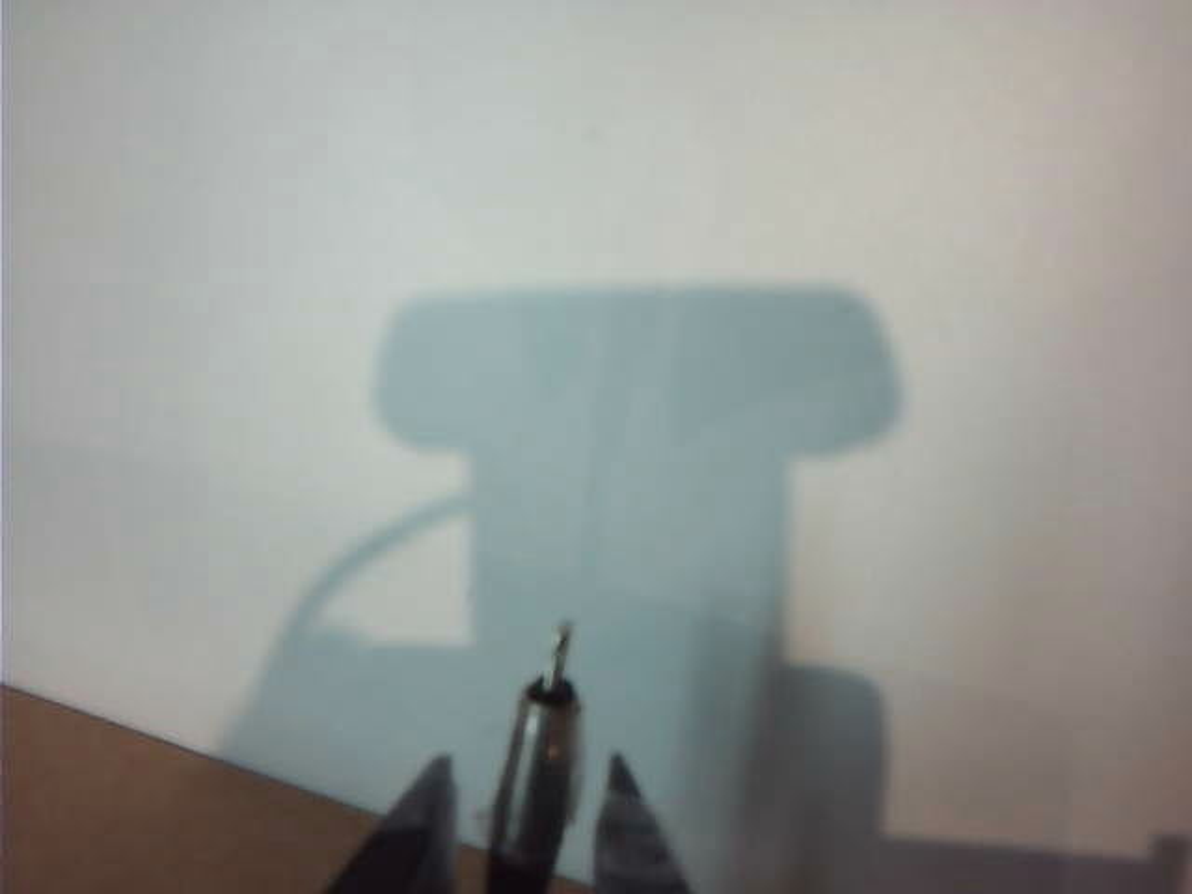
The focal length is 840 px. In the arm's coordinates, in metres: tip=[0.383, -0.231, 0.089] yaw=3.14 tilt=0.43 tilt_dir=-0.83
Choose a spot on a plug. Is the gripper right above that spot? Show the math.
Plug: at (539, 744)
Where the gripper would land: (529, 787)
Gap right in the image ~ 0.002 m
Gap up in the image ~ 0.007 m
Image right, in the arm's axes = (cos(yaw), sin(yaw)) = (cos(3.14), sin(3.14)) = (-1.000, 0.002)
Image up, in the arm's axes = (-sin(yaw), cos(yaw)) = (-0.002, -1.000)
Move = gap right * image right + gap up * image up = 0.002 * (-1.000, 0.002) + 0.007 * (-0.002, -1.000) = (-0.002, -0.007) m
New position = tip + move = (0.383, -0.231) + (-0.002, -0.007) = (0.381, -0.238) m
Distance to move = sqrt((-0.002)**2 + (-0.007)**2) = 0.007 m
Lined up (within 0.02 m)? 0.007 < 0.02, so yes
